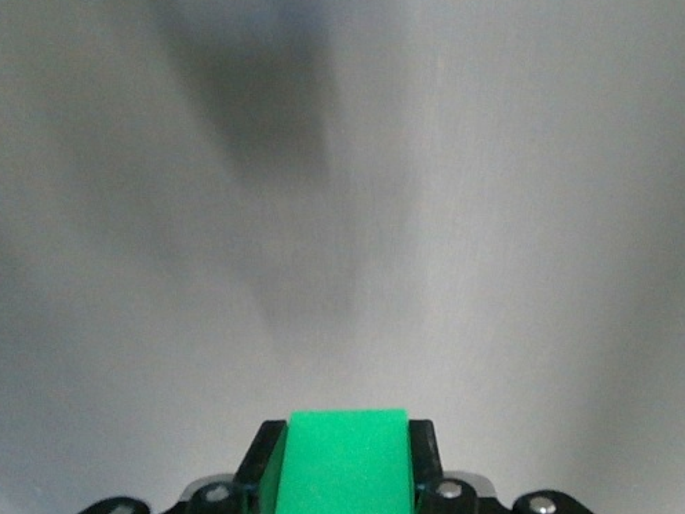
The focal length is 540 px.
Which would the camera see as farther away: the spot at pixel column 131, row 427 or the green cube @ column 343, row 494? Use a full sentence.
Given the spot at pixel column 131, row 427 and the green cube @ column 343, row 494, the farther one from the lens is the spot at pixel column 131, row 427.
